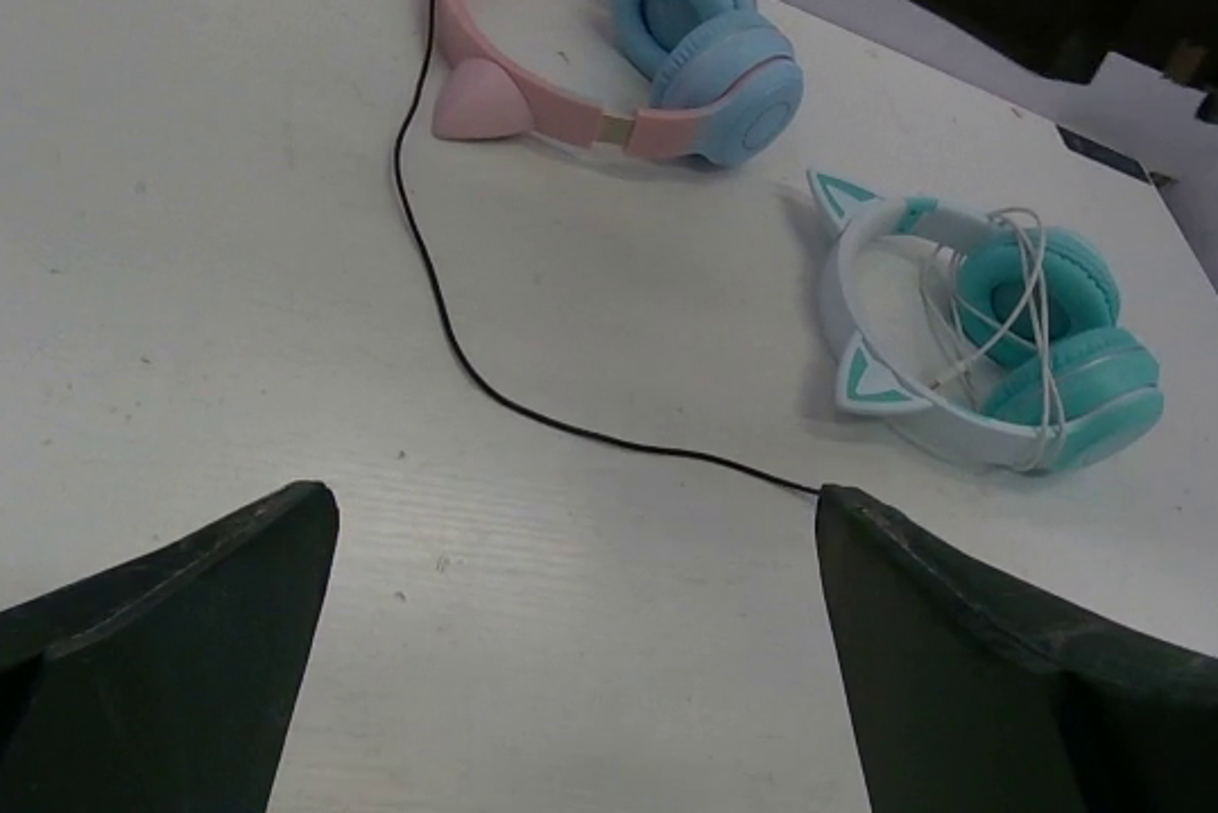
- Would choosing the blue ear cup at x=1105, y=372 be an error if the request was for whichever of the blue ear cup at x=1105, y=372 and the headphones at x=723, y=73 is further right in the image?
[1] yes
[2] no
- 2
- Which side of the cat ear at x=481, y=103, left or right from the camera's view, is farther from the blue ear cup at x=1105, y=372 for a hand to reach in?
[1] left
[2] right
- 1
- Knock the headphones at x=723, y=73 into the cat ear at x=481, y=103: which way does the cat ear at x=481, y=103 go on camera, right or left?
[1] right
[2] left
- 2
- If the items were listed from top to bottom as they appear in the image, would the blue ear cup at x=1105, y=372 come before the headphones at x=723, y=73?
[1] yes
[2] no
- 2
